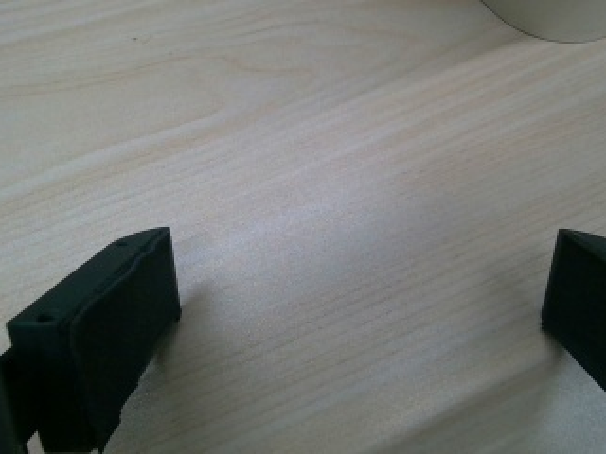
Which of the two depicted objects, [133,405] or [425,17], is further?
[425,17]

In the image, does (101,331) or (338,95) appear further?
(338,95)

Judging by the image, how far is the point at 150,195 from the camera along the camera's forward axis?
0.12 m

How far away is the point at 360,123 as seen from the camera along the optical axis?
125 mm

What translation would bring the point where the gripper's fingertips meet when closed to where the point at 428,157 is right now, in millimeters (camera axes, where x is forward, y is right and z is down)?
(7, 21, -27)

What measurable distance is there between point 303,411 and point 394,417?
0.79 inches

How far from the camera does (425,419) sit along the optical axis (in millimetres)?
88

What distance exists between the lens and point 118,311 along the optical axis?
0.07 meters

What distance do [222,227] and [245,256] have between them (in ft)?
0.04

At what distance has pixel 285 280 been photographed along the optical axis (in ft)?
0.34

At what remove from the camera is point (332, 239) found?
10.8cm

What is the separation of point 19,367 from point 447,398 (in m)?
0.08

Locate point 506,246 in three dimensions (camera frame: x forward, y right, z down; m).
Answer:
(0.105, 0.054, 0.005)

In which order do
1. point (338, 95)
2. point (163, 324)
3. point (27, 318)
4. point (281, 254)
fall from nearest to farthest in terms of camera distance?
1. point (27, 318)
2. point (163, 324)
3. point (281, 254)
4. point (338, 95)

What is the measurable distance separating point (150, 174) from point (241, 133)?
29 millimetres

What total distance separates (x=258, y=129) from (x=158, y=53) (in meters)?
0.05

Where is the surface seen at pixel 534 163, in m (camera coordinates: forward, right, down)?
(0.116, 0.068, -0.019)

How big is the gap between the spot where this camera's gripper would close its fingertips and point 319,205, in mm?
17

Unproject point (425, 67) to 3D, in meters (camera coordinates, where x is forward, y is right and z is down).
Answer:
(0.135, 0.041, -0.054)

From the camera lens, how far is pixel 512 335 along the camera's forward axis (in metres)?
0.10

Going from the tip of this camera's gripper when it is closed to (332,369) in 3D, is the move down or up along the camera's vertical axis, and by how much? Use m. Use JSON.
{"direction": "down", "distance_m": 0.026}

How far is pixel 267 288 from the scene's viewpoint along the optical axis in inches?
4.06

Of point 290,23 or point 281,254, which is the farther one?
point 290,23

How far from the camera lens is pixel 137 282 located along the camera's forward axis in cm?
7.4

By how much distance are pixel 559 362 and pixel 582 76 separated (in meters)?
0.10

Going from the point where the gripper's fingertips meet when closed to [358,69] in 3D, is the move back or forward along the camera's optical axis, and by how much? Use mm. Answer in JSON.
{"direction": "forward", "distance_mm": 23}

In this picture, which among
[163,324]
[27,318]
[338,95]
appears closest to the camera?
[27,318]
